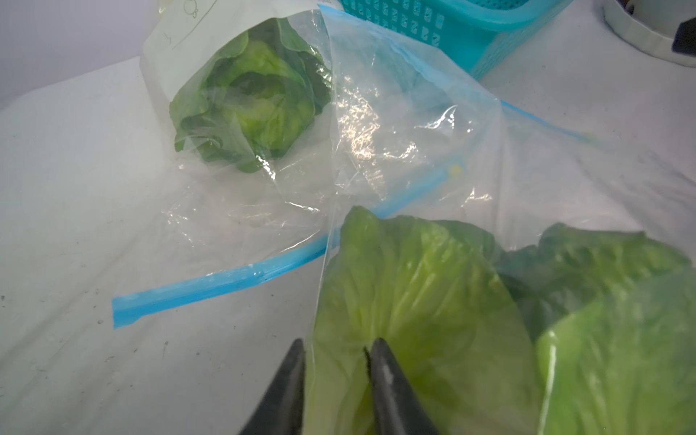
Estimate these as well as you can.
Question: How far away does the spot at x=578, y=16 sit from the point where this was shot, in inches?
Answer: 12.9 inches.

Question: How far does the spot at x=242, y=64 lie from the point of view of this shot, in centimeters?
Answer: 14.7 centimeters.

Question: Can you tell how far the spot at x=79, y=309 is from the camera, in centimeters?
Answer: 17.8 centimeters.

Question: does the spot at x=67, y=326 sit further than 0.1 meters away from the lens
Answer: Yes.

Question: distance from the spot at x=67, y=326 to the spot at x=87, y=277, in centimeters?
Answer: 3.3 centimeters.

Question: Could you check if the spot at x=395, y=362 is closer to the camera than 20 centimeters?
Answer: Yes.

